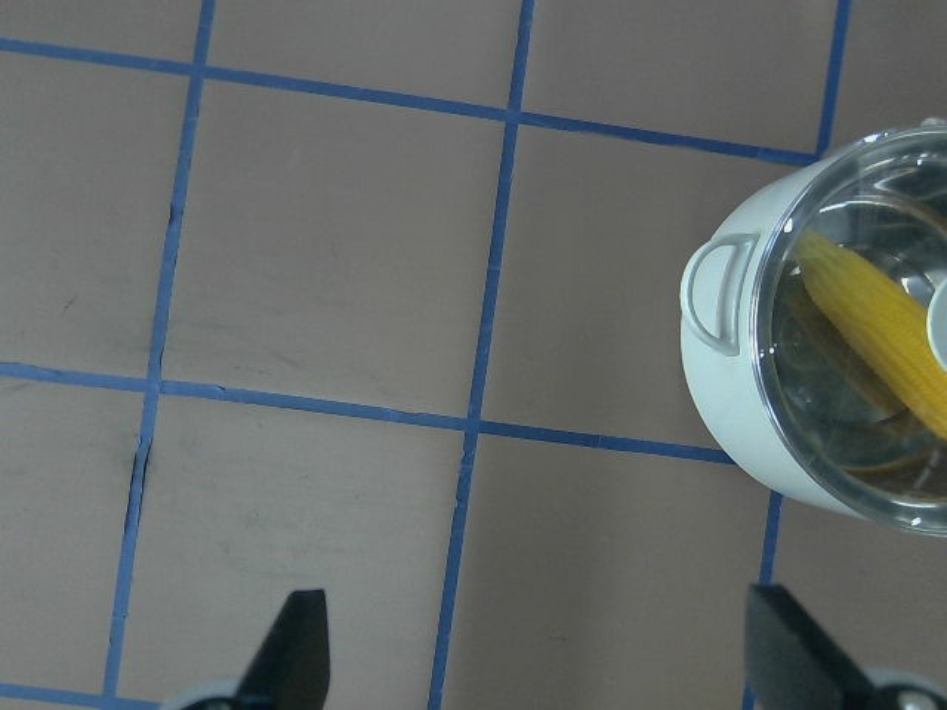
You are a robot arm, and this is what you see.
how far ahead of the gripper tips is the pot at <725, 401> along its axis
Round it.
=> About 28 cm along the axis.
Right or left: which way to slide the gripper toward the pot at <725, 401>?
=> From what I can see, right.
